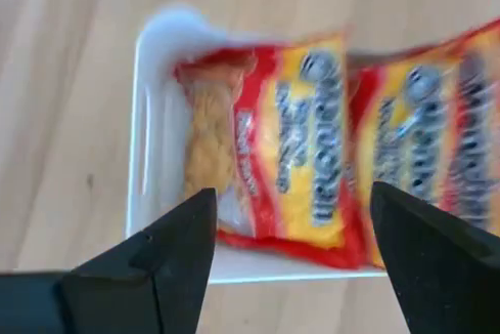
Query: Would you mind estimating how wide the packet at [269, 149] is (cm)?
Result: 10.4
Query: Please tell me whether the white tray at [178, 37] or the packet at [269, 149] is farther from the camera.
Result: white tray
